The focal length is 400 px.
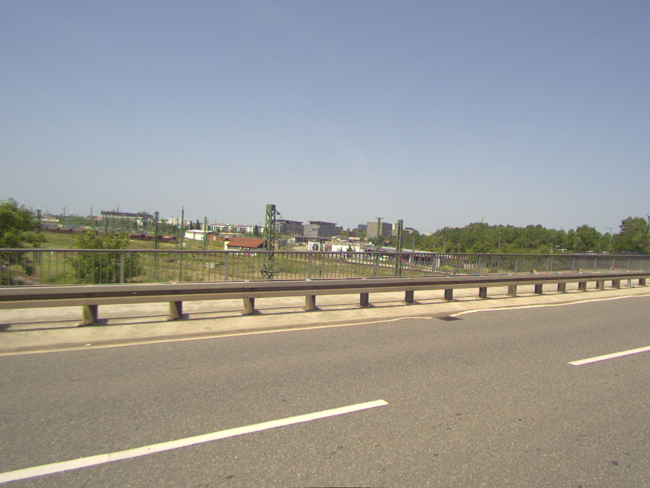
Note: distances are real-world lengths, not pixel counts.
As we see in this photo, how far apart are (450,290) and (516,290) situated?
222 centimetres

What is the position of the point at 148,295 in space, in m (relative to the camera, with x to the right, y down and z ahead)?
(-2.96, 0.84, 6.85)

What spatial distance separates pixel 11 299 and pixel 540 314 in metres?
9.76

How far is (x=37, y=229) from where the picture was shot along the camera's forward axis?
33644mm

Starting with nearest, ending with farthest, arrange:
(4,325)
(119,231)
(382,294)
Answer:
(4,325), (382,294), (119,231)

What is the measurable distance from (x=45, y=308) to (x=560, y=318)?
32.6 ft

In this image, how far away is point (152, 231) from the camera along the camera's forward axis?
62994 mm

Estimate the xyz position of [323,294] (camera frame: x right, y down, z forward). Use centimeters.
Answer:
(-4, 118, 973)

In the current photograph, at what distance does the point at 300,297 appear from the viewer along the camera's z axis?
9.31 metres

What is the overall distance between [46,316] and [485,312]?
28.1 feet

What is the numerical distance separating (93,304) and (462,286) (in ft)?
31.4

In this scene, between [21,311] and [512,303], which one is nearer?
[21,311]

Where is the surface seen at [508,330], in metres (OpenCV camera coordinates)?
(3.30, 1.49, 7.04)

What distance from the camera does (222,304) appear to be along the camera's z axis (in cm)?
812

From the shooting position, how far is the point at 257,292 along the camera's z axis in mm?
7651

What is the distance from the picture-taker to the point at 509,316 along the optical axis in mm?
8382

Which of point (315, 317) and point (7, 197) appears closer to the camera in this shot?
point (315, 317)

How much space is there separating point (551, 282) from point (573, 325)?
24.3 ft

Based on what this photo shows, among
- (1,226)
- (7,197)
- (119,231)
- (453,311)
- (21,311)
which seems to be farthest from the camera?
(7,197)

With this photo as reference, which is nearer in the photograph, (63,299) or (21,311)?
(63,299)

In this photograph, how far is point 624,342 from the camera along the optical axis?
6.17 meters

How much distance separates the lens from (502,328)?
7.18 m

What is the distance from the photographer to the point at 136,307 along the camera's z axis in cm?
771
